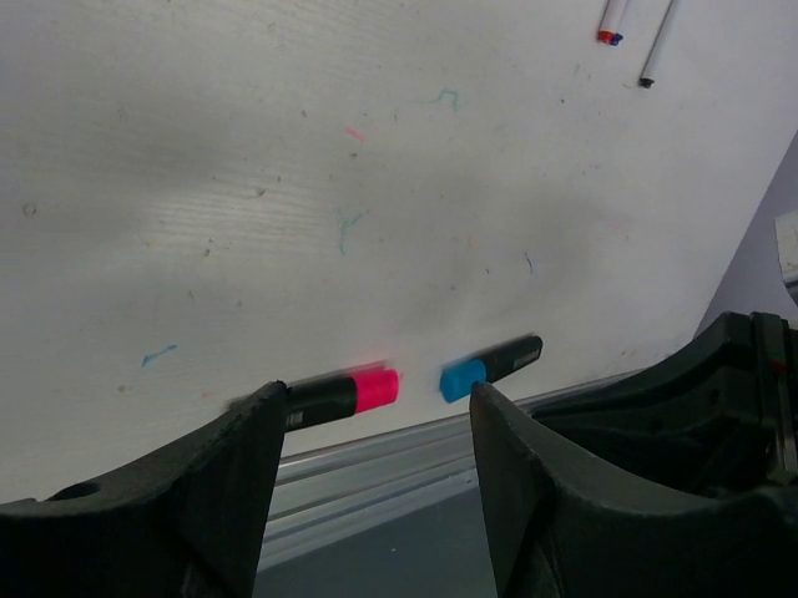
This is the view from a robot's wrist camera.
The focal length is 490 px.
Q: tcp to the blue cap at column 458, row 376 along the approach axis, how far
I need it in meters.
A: 0.118m.
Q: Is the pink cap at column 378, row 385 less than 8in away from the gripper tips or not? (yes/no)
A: Yes.
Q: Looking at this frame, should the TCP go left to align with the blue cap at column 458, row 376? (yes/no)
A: No.
